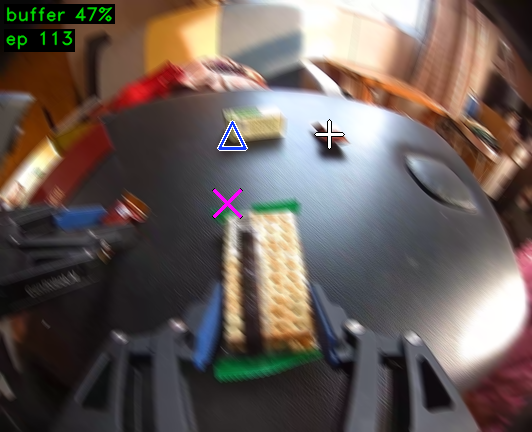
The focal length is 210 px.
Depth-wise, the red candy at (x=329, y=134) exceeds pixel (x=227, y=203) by 4.8 cm.
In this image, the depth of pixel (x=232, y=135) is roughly 23.0 cm.
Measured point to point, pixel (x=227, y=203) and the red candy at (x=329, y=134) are 15.6 cm apart.
